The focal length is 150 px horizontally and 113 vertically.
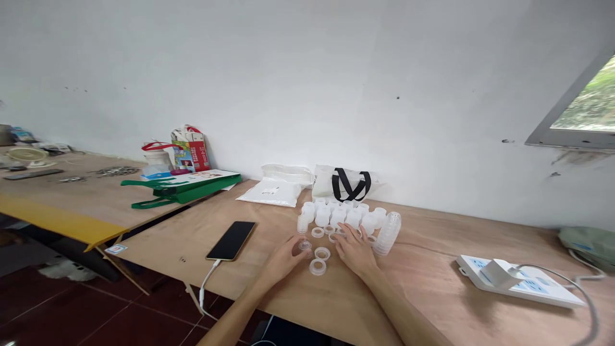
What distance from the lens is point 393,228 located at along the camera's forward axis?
41.8cm

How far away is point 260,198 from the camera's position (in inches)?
26.88

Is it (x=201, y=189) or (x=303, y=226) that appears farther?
(x=201, y=189)

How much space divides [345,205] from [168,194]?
80.0cm

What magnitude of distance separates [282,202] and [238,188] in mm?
300

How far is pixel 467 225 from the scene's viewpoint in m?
0.64

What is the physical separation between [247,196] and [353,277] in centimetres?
55.4

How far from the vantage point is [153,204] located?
0.64 m

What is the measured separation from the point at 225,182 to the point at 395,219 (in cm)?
80.1

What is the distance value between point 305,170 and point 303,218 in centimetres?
35.3

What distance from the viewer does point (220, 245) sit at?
1.837ft

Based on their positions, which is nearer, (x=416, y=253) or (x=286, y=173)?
(x=416, y=253)

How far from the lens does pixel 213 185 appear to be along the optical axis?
760 millimetres

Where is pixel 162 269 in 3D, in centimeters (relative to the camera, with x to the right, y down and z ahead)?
(-38.9, 32.6, 40.0)

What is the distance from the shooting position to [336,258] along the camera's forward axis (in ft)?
1.44

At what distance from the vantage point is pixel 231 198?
0.71 metres

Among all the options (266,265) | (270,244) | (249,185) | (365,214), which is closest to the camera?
(266,265)

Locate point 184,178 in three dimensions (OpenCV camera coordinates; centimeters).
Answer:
(-60.5, 2.3, 72.7)

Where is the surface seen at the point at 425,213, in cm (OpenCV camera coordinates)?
(53.0, 24.3, 71.5)

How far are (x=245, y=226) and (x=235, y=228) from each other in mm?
40

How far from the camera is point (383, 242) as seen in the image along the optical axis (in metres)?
0.44

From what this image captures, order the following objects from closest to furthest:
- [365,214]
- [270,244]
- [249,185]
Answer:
[270,244] → [365,214] → [249,185]

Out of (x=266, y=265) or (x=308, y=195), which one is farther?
(x=308, y=195)
